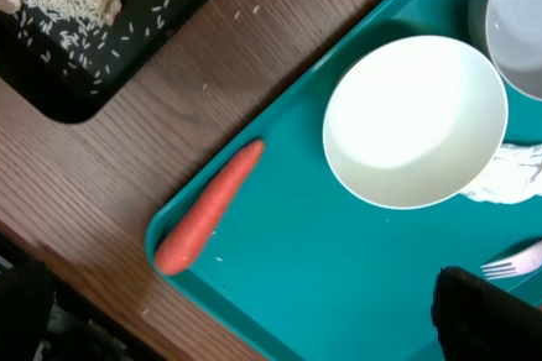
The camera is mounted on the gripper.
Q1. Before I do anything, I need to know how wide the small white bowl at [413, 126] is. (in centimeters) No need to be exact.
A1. roughly 12 cm

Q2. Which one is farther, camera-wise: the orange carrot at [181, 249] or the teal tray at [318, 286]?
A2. Probably the teal tray.

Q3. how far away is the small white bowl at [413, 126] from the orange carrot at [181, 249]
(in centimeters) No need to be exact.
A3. Approximately 20 cm.

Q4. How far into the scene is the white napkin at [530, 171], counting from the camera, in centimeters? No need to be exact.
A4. The camera is 31 cm from the white napkin at [530, 171].

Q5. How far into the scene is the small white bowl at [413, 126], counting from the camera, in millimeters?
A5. The camera is 302 mm from the small white bowl at [413, 126].

